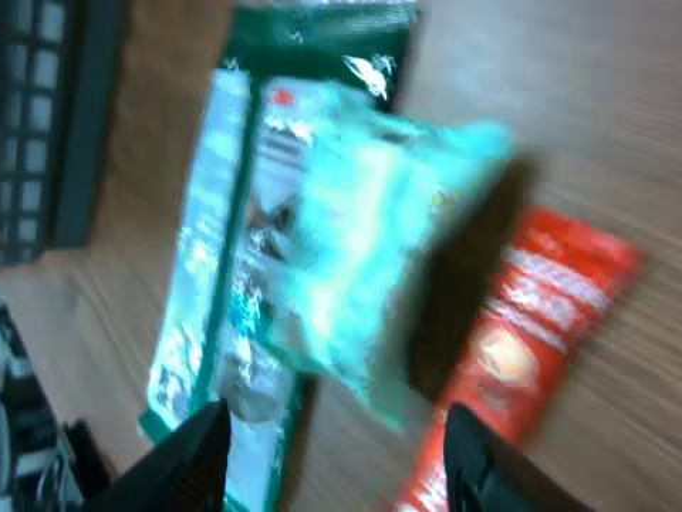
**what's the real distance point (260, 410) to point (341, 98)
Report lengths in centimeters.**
about 16.4 cm

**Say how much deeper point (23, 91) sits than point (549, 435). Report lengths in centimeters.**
about 19.8 cm

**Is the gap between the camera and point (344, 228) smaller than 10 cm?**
no

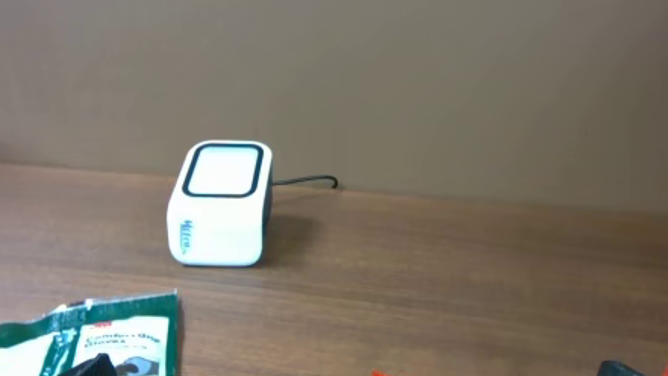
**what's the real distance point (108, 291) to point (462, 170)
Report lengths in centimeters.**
about 41.2 cm

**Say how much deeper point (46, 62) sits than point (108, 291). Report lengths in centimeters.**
about 21.6 cm

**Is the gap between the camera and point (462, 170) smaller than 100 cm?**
yes

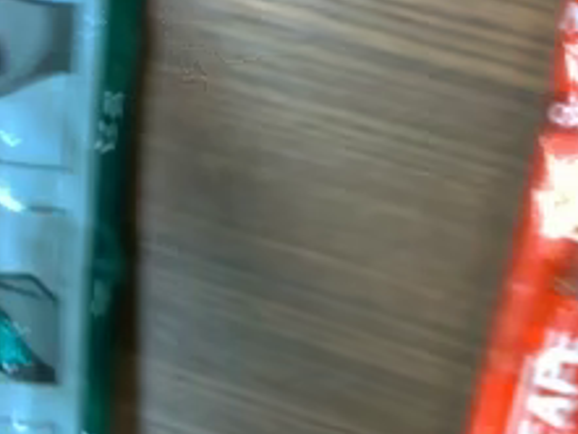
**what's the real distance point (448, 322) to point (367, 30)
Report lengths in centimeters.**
about 6.3 cm

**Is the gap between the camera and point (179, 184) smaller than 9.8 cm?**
no

